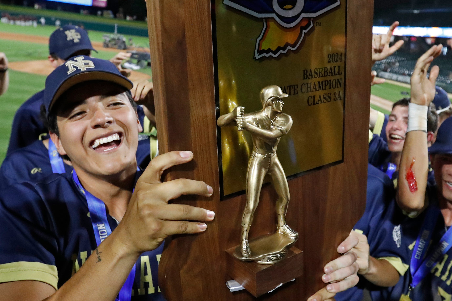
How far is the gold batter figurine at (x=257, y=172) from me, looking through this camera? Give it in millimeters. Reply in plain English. The camera is 616 mm from the gold batter figurine at (x=257, y=172).
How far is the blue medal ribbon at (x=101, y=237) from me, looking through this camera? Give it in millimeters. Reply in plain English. Depth: 794 mm.
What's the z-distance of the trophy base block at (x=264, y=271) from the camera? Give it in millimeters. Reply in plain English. Close to 607 mm.
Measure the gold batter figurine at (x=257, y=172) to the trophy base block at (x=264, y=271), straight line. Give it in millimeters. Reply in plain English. Around 132 mm.
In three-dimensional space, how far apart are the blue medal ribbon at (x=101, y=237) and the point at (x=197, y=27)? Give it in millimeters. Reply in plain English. That's roughly 443 mm.
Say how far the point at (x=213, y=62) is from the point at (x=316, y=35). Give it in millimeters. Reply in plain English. I get 177 mm.
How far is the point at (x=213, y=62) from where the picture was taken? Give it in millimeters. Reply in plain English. Its depth is about 596 mm.
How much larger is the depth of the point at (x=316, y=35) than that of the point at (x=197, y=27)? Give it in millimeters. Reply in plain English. The point at (x=316, y=35) is 101 mm farther back.
